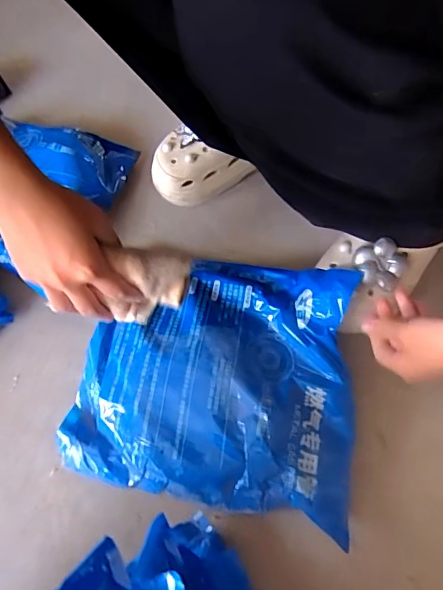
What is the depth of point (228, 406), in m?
0.434
